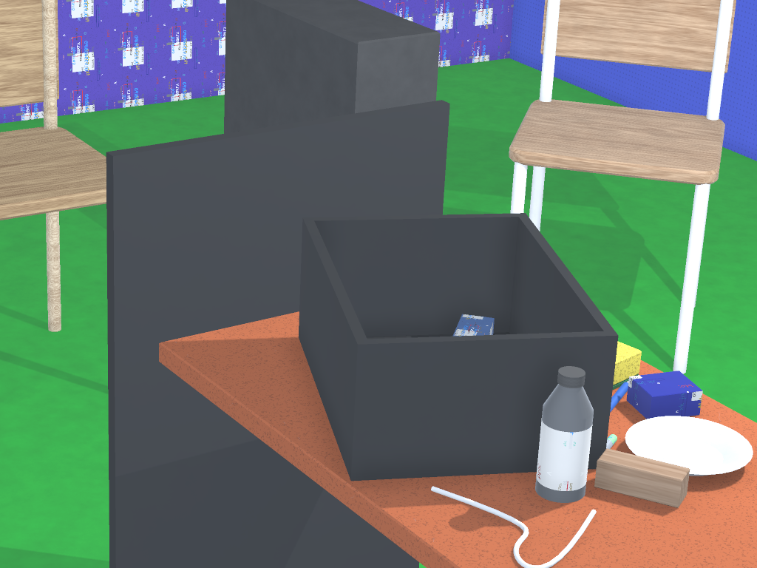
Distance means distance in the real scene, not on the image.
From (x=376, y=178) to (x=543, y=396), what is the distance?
2.201 ft

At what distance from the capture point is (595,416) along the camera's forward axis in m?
2.082

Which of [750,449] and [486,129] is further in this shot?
[486,129]

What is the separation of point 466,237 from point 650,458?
1.414 ft

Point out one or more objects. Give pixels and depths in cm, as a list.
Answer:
- plate [690, 444]: 217.2 cm
- block [642, 478]: 203.8 cm

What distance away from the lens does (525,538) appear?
1947 mm

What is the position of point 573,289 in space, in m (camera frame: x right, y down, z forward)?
(0.233, 0.007, 2.168)

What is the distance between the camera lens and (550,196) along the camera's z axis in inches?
194.21

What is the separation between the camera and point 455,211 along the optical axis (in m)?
4.786

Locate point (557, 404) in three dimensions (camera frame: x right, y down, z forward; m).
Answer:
(0.198, 0.133, 1.997)

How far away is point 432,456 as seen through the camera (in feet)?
6.763

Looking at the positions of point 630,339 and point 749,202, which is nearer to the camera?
point 630,339

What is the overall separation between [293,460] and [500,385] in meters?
0.274

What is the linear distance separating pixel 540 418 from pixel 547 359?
0.074m

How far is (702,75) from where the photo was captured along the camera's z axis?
5446 mm

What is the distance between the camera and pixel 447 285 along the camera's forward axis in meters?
2.414

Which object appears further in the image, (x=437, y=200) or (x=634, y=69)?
(x=634, y=69)

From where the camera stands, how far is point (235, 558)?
273.1 centimetres
